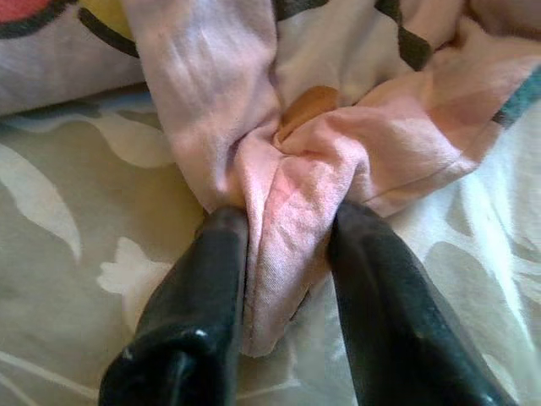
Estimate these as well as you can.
Q1. Tell me the distance from the viewpoint to the spot at pixel (x=206, y=110). Give it in metres. Return JSON.
A1. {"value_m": 0.094}

Q2. How far is the spot at pixel (x=67, y=207) from the spot at pixel (x=235, y=20) in metres? Return JSON.
A2. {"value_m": 0.071}

Q3. What's the depth to the spot at pixel (x=450, y=221) in metres? Return JSON.
A3. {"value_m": 0.105}

Q4. For this image, determine the depth of the spot at pixel (x=122, y=173). Give it in metres. Return JSON.
A4. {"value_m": 0.100}

Q5. Please compute the straight-line distance between the spot at pixel (x=450, y=221) and the spot at pixel (x=206, y=110). Give it in metres. Return JSON.
A5. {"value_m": 0.082}

Q6. Kindly provide the distance between the spot at pixel (x=496, y=312) and the spot at pixel (x=122, y=173). Give it in metres. Return JSON.
A6. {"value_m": 0.120}

